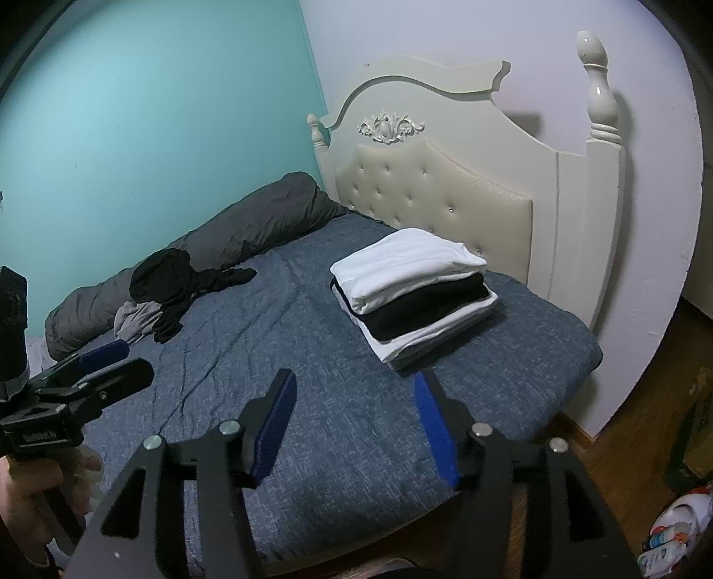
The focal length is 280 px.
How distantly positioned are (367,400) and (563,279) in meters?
0.47

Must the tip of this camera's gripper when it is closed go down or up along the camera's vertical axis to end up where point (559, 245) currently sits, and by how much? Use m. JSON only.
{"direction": "up", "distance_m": 0.156}

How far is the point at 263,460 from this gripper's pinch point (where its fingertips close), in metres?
0.07

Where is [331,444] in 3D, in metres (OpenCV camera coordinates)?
(-0.045, 0.232, 0.416)

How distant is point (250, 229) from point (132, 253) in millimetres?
731

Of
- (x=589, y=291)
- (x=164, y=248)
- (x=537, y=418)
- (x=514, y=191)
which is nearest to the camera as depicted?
(x=537, y=418)

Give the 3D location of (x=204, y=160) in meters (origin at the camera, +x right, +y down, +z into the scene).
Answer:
(-0.762, -0.719, 1.062)

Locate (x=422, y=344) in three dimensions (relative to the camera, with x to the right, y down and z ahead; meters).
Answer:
(0.109, 0.065, 0.458)

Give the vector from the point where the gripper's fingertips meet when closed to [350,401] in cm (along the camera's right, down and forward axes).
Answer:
(-1.6, 14.0, 35.6)

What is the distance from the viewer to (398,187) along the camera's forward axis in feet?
2.81

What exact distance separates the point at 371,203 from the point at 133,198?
1.21 m

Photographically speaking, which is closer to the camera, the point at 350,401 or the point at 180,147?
the point at 350,401

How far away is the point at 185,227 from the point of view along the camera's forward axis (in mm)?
1166

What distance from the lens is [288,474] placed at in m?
0.38

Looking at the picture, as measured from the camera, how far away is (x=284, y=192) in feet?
3.77

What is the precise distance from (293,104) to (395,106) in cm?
76.5

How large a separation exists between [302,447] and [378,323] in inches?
9.94

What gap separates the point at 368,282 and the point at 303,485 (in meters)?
0.34

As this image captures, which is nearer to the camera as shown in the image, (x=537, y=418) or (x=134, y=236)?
(x=537, y=418)

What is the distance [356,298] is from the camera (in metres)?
0.42

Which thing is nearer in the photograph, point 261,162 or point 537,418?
point 537,418

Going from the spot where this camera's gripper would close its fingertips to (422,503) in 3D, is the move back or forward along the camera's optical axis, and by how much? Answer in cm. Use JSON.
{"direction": "forward", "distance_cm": 16.7}

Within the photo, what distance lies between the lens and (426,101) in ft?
1.85

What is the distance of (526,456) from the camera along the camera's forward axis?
66 millimetres

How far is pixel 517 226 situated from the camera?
524 mm

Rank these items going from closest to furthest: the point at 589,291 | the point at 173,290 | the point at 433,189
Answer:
the point at 589,291
the point at 433,189
the point at 173,290

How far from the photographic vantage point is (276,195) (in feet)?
3.75
